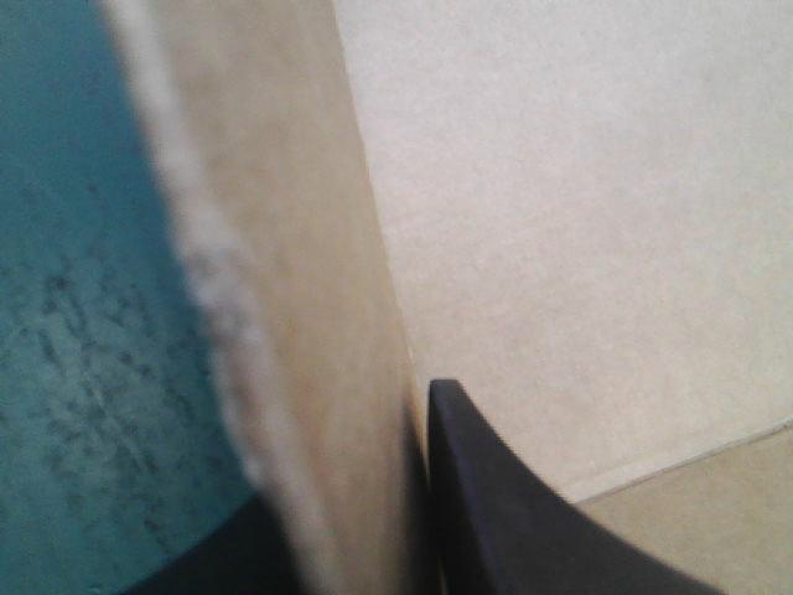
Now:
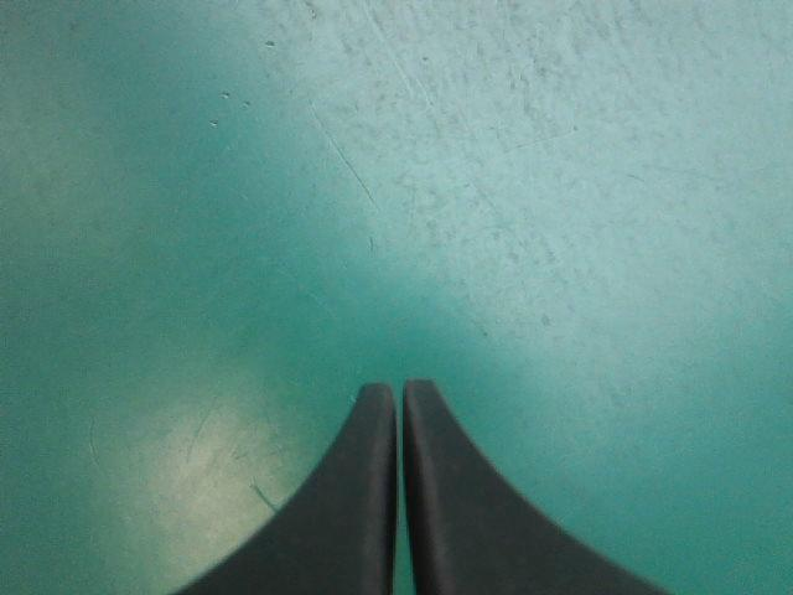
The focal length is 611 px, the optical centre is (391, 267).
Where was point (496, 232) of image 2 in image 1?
out of view
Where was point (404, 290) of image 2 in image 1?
out of view
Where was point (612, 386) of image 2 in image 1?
out of view
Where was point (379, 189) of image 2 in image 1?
out of view
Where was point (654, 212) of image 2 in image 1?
out of view
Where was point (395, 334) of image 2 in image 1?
out of view
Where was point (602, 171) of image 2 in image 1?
out of view
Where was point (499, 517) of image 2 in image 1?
on the gripper
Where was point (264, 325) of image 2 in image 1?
out of view
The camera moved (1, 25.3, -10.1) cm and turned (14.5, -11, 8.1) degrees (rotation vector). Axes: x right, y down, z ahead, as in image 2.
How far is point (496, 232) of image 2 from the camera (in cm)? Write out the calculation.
In image 1: out of view, so can't triangulate
Depth ≈ 26.1 cm
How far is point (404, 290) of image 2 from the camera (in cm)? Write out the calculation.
In image 1: out of view, so can't triangulate
Depth ≈ 26.3 cm
